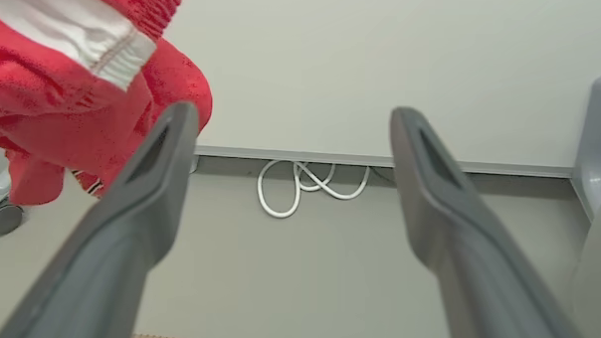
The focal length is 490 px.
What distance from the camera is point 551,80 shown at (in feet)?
2.228

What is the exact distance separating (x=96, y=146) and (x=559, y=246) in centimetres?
75.2

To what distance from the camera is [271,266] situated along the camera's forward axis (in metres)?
0.761

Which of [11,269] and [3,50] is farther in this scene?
[11,269]

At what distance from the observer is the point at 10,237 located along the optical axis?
0.853 metres

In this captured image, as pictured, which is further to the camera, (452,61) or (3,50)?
(452,61)

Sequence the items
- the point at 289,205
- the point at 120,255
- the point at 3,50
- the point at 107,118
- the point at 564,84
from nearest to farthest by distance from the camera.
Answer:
1. the point at 120,255
2. the point at 3,50
3. the point at 107,118
4. the point at 564,84
5. the point at 289,205

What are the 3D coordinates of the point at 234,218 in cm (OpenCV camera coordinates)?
(-11.4, 8.2, 85.0)

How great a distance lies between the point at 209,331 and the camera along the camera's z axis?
0.681 m

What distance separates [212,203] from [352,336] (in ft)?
1.148

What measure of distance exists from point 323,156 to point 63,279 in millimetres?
777

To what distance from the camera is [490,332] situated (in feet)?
0.213

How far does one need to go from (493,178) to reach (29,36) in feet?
2.817

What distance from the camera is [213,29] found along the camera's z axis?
73.4cm

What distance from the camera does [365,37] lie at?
693 millimetres

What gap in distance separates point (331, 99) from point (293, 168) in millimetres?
214

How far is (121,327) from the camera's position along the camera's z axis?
0.074m

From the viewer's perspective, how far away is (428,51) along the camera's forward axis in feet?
2.257

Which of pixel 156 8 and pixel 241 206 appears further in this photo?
pixel 241 206

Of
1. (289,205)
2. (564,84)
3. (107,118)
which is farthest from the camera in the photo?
(289,205)

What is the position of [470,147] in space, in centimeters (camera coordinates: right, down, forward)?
(26.9, -3.5, 77.3)

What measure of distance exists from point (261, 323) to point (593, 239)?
418 millimetres

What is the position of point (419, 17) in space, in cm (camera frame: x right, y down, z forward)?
(16.7, -21.3, 65.8)
